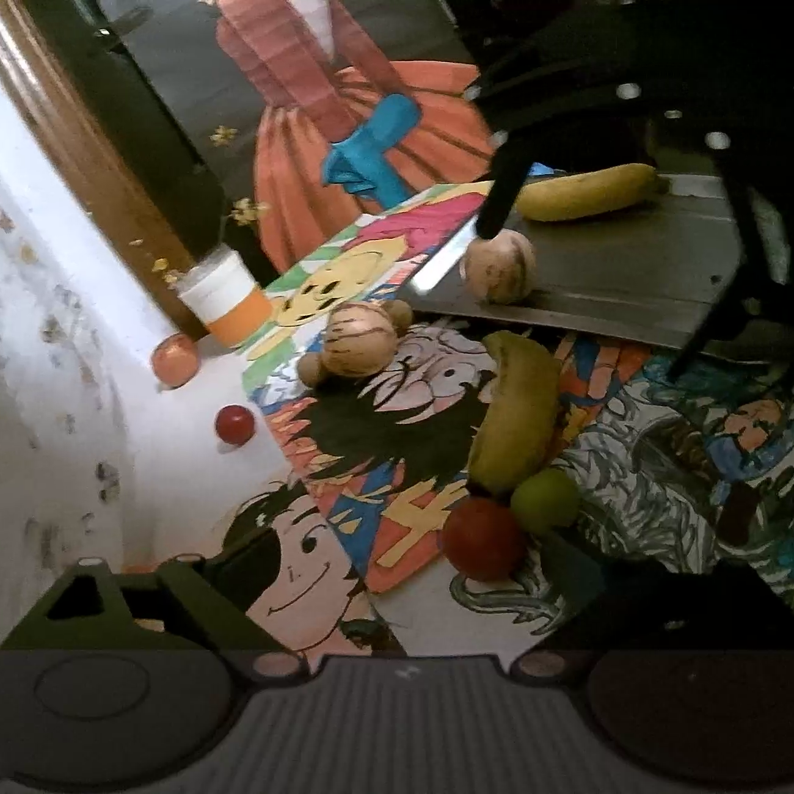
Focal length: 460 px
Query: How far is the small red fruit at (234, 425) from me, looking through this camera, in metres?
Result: Around 0.322 metres.
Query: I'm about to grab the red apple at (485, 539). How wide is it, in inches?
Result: Just about 1.3 inches.
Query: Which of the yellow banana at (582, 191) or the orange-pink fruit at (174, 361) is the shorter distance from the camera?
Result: The yellow banana, I think.
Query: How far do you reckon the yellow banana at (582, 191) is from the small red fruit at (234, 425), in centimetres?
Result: It comes to 32.0 centimetres.
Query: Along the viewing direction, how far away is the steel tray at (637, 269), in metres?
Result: 0.251 metres from the camera.
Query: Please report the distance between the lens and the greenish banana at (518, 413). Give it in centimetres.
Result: It's 18.1 centimetres away.
